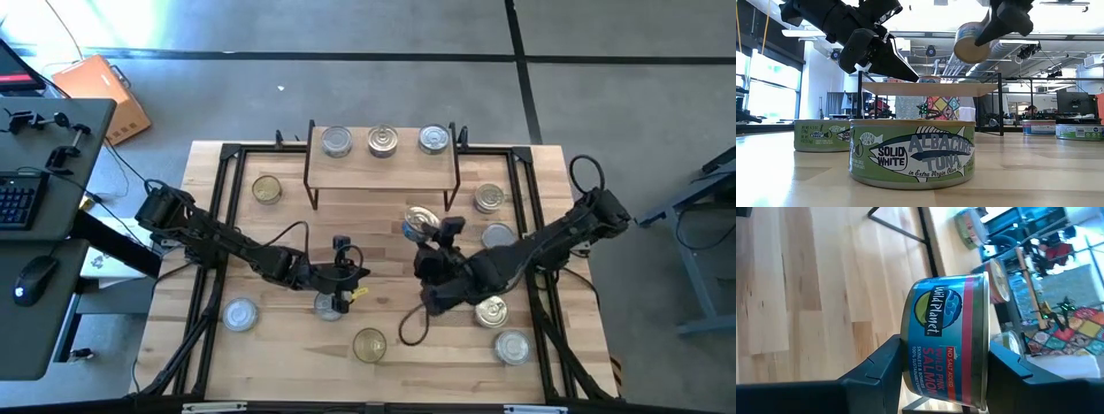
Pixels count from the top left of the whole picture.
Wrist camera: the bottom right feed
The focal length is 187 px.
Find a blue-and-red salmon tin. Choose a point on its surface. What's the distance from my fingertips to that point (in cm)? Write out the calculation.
Where the fingertips would meet: pixel (941, 342), depth ≈ 10.9 cm
Blue-and-red salmon tin: pixel (946, 339), depth ≈ 8.6 cm
Ahead = object depth - fingertip depth = 8.6 - 10.9 = -2.3 cm
Right of the fingertips ≈ 0.0 cm
Down from the fingertips ≈ -0.5 cm
Total distance = √(ahead² + right² + down²) = √((-2.3)² + 0.0² + (-0.5)²) = 2.4 cm
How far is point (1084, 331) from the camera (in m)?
3.507
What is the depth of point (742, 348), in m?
0.192
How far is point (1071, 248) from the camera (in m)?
3.070
